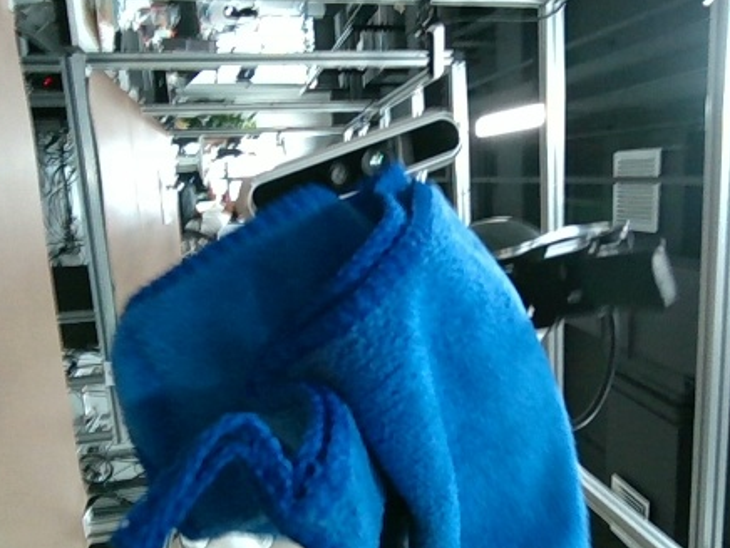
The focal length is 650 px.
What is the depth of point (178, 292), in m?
0.14
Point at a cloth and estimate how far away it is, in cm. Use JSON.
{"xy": [367, 367], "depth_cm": 13.2}
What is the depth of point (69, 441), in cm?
130.3
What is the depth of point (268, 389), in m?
0.13
